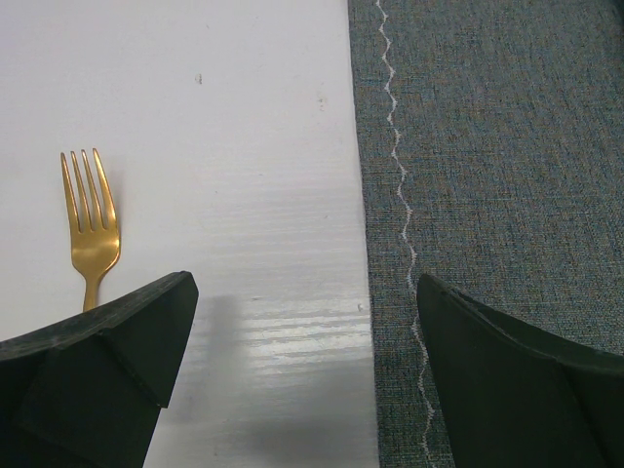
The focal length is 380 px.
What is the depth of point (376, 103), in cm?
21.5
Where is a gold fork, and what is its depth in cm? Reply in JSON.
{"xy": [96, 239], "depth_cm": 18.8}
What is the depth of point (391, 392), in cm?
16.4
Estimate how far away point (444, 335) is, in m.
0.120
